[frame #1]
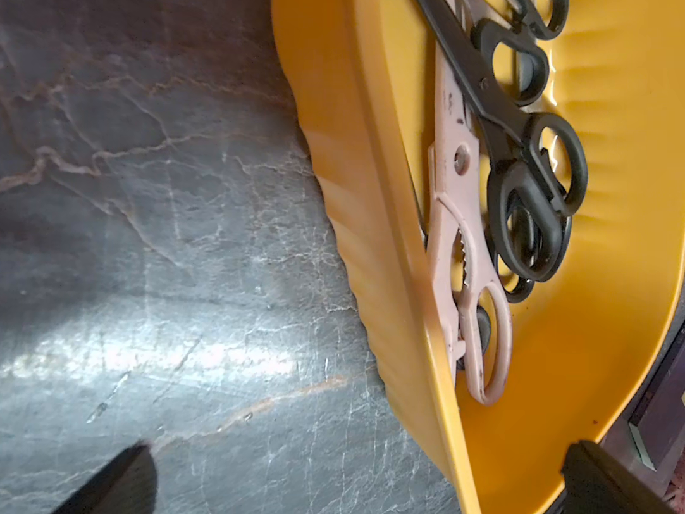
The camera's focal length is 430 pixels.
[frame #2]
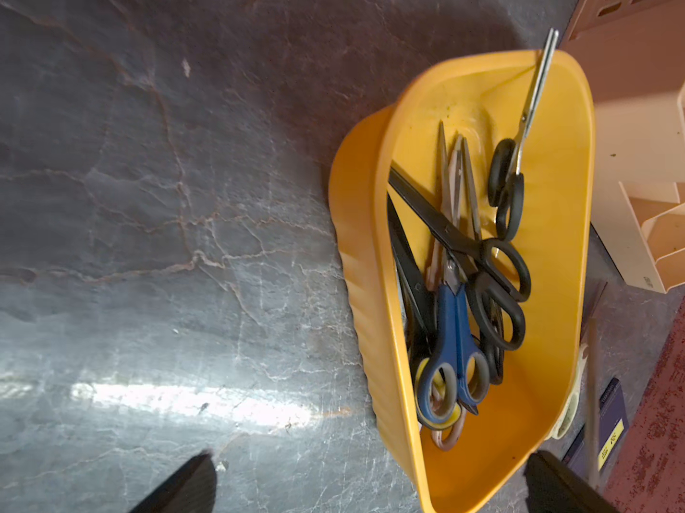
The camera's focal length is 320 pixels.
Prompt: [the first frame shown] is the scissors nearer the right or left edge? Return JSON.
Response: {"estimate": "right"}

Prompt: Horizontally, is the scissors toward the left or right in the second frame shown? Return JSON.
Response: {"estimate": "right"}

